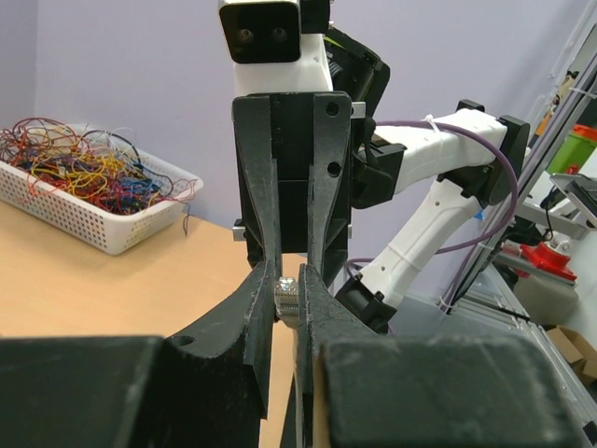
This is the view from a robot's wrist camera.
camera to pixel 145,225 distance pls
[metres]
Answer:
Roughly 0.644 metres.
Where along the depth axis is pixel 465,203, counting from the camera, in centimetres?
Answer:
Roughly 49.0 centimetres.
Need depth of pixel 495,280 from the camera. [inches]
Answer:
Roughly 46.8 inches.
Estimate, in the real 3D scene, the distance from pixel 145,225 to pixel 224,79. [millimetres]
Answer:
Roughly 335 millimetres.
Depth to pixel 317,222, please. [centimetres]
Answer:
Roughly 18.6 centimetres.
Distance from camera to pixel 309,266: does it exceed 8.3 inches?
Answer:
No.
